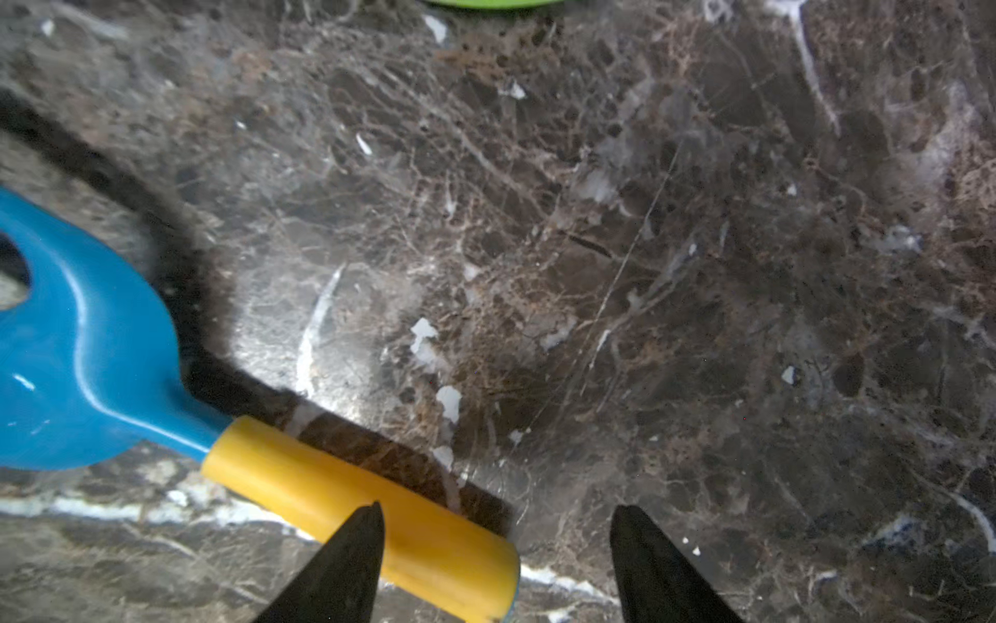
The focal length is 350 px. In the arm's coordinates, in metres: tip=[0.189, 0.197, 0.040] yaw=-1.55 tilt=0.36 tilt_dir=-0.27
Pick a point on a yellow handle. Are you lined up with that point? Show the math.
Yellow handle: at (355, 493)
Spot straight below the gripper: (485, 454)
Gap right in the picture ~ -0.042 m
Gap up in the picture ~ -0.001 m
Picture right, in the arm's axes = (cos(yaw), sin(yaw)) = (cos(-1.55), sin(-1.55)) = (0.021, -1.000)
Picture up, in the arm's axes = (-sin(yaw), cos(yaw)) = (1.000, 0.021)
Move = gap right * picture right + gap up * picture up = -0.042 * (0.021, -1.000) + (-0.001) * (1.000, 0.021) = (-0.002, 0.042) m
Goal = tip + move = (0.189, 0.197) + (-0.002, 0.042) = (0.187, 0.239) m
Distance to move = sqrt((-0.002)**2 + 0.042**2) = 0.042 m
Lined up (within 0.02 m)? 0.042 >= 0.02, so no
